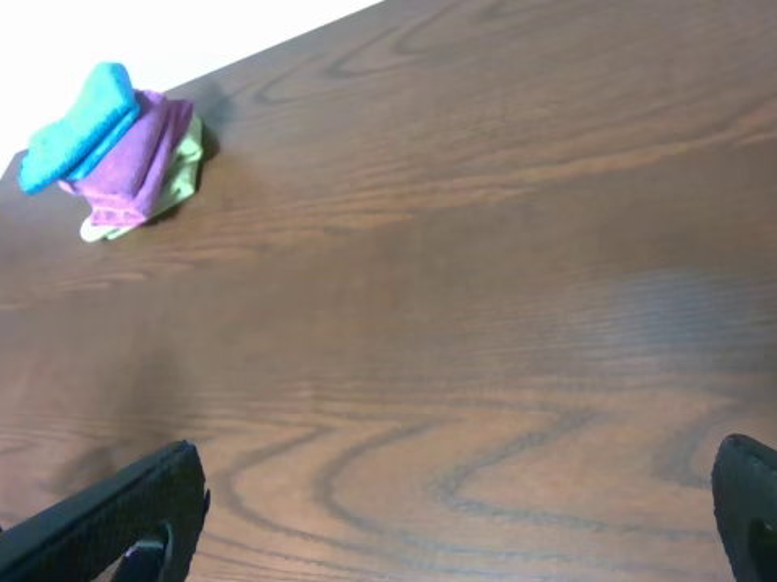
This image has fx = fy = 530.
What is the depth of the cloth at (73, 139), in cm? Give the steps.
Real span ≈ 16.8 cm
Endpoints: (26, 192), (129, 78)
Span in pixels = √((129 − 26)² + (192 − 78)²) = 154 px
Depth = focal length × real span / span in pixels = 530 × 16.8 / 154 = 57.8 cm
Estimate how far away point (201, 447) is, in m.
0.437
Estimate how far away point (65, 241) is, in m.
0.704
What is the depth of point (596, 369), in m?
0.330
